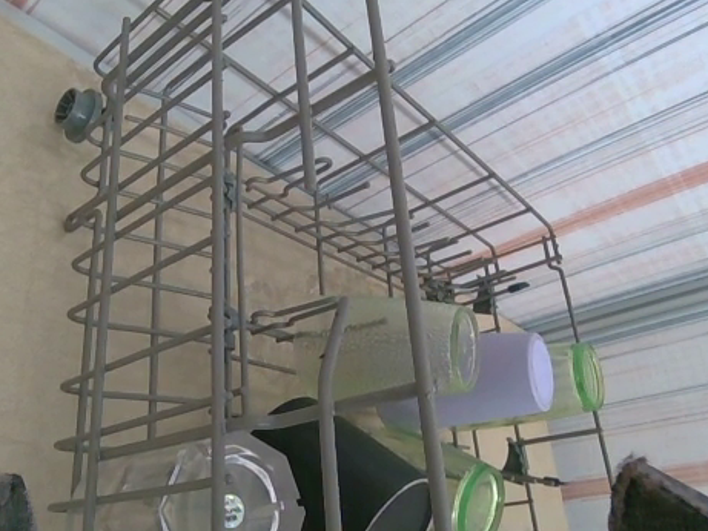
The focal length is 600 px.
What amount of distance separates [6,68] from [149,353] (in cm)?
20.6

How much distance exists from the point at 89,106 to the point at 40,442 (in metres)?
0.20

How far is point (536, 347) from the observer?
18.37 inches

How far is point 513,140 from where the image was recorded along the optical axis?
24.13 inches

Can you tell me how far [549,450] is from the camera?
920mm

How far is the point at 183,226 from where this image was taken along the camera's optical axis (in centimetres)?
45.0

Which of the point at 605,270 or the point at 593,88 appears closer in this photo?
the point at 593,88

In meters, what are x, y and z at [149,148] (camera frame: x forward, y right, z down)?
(0.451, -0.156, -0.090)

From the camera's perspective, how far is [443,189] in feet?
2.22

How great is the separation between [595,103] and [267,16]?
31.5cm

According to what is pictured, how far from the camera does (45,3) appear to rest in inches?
16.43

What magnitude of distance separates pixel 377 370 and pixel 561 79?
1.050 feet

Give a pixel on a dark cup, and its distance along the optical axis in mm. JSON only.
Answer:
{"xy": [355, 502], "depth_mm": 313}

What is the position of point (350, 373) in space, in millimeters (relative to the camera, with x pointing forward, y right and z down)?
(416, -3, 75)

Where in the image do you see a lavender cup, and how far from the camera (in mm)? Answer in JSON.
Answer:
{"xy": [501, 378], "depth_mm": 461}

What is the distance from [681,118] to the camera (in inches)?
23.93

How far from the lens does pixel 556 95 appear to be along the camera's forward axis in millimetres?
563

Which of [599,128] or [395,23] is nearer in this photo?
[395,23]

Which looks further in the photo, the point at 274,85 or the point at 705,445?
the point at 705,445
